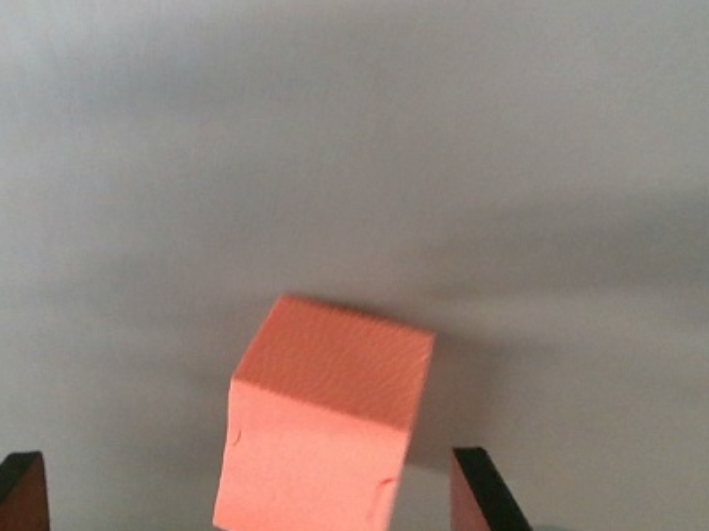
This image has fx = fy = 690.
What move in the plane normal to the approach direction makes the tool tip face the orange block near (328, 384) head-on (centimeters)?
Right 2.1 centimeters, up 0.4 centimeters.

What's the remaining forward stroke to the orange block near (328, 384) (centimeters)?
4.0 centimeters.

